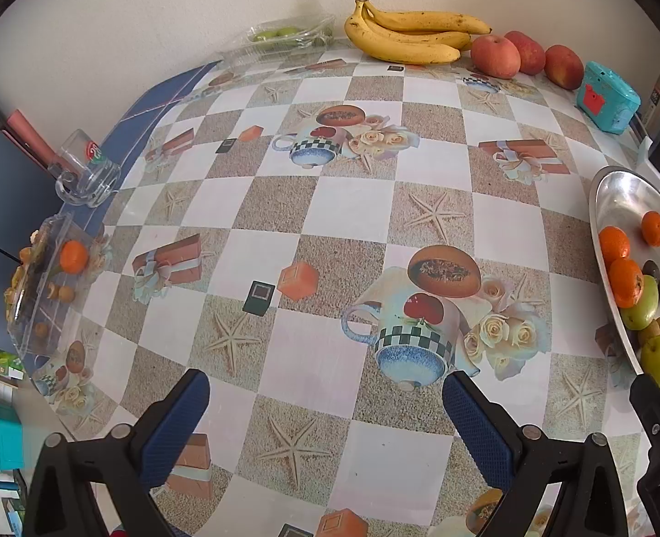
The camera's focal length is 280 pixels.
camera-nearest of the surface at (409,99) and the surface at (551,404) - The surface at (551,404).
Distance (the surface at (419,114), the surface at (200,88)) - 401 mm.
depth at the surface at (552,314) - 155 mm.
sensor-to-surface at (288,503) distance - 134 mm.
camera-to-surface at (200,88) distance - 402 mm.
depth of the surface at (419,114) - 255 mm.
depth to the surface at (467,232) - 194 mm.
